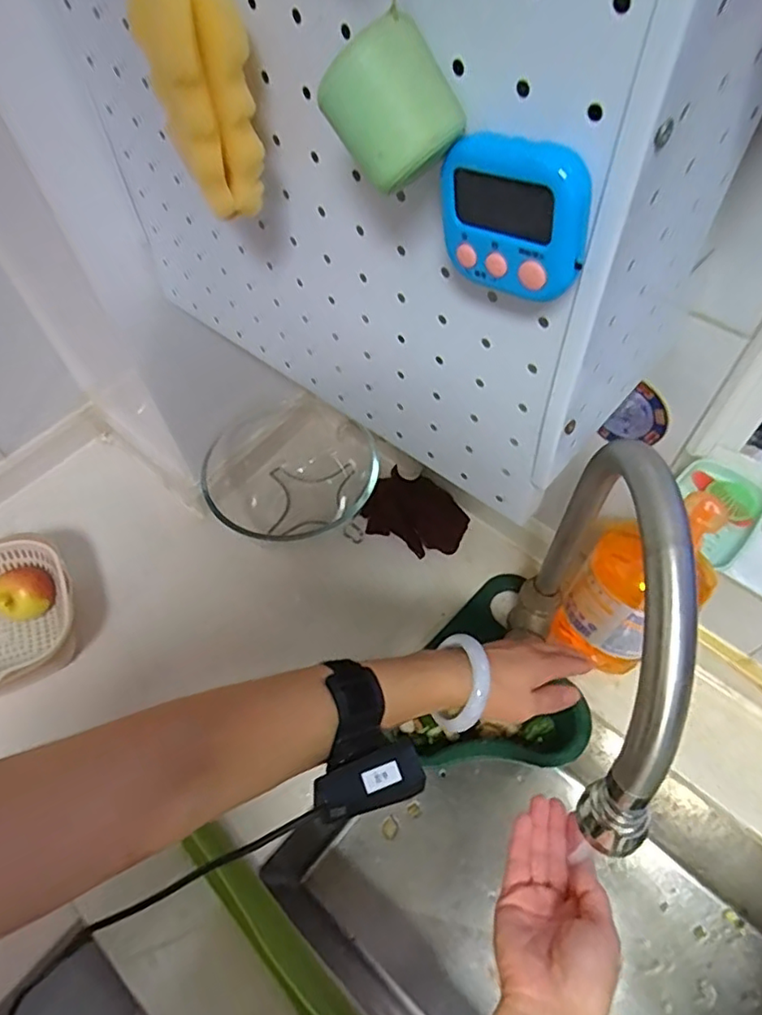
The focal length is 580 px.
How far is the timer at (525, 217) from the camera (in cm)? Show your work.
Opposite edges: (515, 136), (515, 297)
Actual size ≈ 6.5 cm
Size in the image = 297 - 136 = 161 px
Distance = focal length * actual size / size in the image = 580 * 6.5 / 161 = 23.4 cm
